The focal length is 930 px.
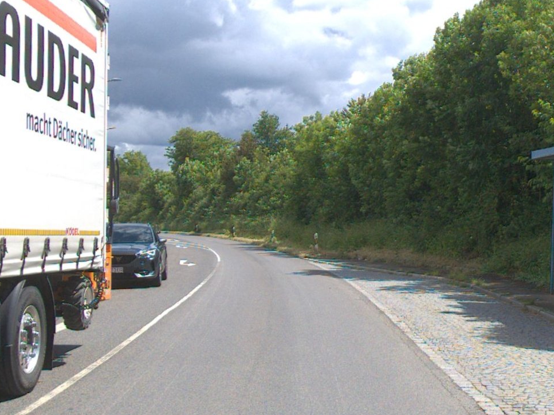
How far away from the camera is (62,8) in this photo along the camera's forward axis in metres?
9.24

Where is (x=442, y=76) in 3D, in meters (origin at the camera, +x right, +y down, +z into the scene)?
(5.41, -4.07, 29.95)

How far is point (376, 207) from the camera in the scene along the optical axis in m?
44.7

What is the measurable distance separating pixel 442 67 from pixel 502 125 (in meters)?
3.65

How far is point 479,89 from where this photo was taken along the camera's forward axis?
93.1 ft

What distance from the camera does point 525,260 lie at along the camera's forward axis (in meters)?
24.8

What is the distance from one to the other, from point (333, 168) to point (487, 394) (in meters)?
40.9

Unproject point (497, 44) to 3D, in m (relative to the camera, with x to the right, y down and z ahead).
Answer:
(6.57, -4.65, 27.19)

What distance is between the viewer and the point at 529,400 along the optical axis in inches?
317

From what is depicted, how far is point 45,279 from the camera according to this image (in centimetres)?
936

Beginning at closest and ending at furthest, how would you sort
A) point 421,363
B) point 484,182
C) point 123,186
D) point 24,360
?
1. point 24,360
2. point 421,363
3. point 123,186
4. point 484,182

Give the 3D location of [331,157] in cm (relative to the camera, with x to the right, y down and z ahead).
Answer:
(280, -243, 4731)

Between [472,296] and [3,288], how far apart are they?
12.7 m

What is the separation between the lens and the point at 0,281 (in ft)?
26.1

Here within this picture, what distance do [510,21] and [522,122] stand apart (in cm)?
288

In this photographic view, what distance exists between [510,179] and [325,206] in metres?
27.2

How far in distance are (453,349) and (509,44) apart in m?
17.6

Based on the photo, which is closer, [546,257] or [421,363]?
[421,363]

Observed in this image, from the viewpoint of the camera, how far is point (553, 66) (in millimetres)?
25316

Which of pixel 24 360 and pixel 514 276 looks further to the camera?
pixel 514 276

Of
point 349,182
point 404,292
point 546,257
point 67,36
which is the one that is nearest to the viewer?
point 67,36

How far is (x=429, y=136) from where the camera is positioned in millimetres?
29951

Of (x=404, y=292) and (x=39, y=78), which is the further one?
(x=404, y=292)
